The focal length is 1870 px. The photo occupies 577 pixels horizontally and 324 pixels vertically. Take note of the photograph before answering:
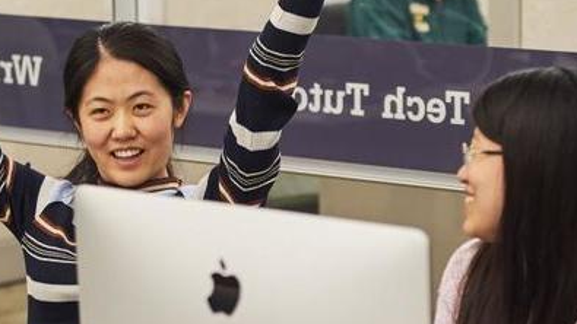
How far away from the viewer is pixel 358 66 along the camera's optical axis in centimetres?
389

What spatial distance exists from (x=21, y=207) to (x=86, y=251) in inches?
30.5

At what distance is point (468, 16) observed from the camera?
3988 millimetres

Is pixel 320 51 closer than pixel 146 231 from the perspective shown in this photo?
No

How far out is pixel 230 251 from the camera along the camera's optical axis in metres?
2.03

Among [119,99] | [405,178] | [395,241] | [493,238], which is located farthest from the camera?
[405,178]

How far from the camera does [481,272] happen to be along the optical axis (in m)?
2.38

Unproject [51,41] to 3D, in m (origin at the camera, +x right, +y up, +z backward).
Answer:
(-0.56, 0.28, -4.39)

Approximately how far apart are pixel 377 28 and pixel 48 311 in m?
1.43

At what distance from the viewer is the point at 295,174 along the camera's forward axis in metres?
4.07

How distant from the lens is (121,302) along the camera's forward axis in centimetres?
215

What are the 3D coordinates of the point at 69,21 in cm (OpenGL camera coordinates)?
(-52, 33, -439)

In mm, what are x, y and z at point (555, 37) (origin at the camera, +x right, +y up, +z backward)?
(527, 246, -3698)

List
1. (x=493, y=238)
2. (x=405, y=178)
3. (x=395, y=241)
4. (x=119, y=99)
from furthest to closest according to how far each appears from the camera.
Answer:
(x=405, y=178), (x=119, y=99), (x=493, y=238), (x=395, y=241)

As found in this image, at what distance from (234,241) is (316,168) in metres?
1.96

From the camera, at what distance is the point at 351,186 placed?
4.09m

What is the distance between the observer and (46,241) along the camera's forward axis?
2876 millimetres

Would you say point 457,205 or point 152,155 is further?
point 457,205

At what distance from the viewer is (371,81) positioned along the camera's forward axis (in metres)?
3.87

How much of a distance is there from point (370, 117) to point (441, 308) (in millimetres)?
1468

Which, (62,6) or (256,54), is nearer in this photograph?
(256,54)

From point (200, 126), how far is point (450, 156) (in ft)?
2.14

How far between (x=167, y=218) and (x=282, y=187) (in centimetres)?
221
